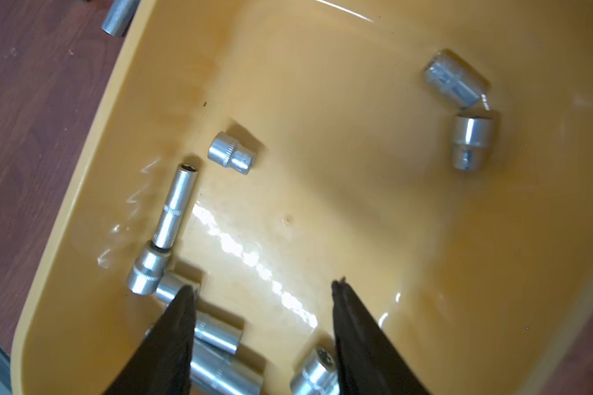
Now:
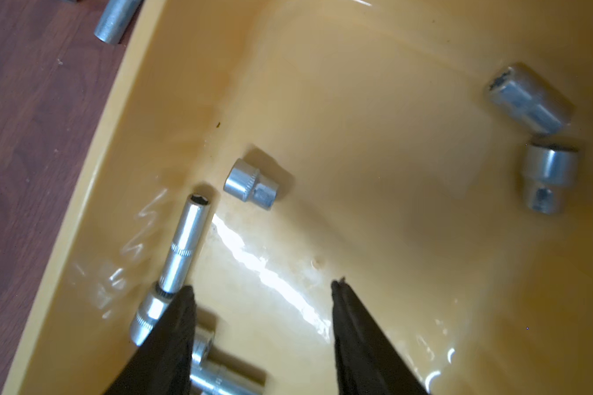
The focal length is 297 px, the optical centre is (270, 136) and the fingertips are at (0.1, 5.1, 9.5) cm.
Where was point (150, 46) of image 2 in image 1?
[143, 29]
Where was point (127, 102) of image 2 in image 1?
[123, 84]
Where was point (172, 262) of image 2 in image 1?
[164, 221]
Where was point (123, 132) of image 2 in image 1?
[120, 109]
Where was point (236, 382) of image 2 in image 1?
[218, 326]
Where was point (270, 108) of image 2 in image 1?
[248, 89]
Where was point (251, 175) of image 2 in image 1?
[231, 145]
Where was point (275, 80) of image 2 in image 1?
[252, 65]
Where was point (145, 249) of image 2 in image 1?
[141, 210]
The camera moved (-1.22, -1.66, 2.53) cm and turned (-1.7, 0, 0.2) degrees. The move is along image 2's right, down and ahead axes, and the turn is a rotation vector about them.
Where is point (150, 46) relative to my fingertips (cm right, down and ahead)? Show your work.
In image 1: (143, 29)
Lens distortion: small, but non-square pixels can throw off triangulation
Depth by eye ~ 8.1 cm
Right of the camera ~ -3.3 cm
Down from the camera ~ -2.3 cm
From the fingertips = (right, down, depth) - fingertips = (-3.3, -2.3, 8.1) - (0.1, 5.1, 9.5) = (-3.4, -7.4, -1.4) cm
Between the fingers? no
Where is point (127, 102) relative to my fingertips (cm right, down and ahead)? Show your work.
In image 1: (123, 84)
Lens distortion: small, but non-square pixels can throw off triangulation
Depth by eye ~ 8.3 cm
Right of the camera = (x - centre x) * depth / focal length = (127 - 270) * 8.3 / 297 = -4.0 cm
Down from the camera = (y - centre y) * depth / focal length = (102 - 136) * 8.3 / 297 = -1.0 cm
From the fingertips = (right, down, depth) - fingertips = (-4.0, -1.0, 8.3) - (0.1, 5.1, 9.5) = (-4.1, -6.1, -1.2) cm
Between the fingers? no
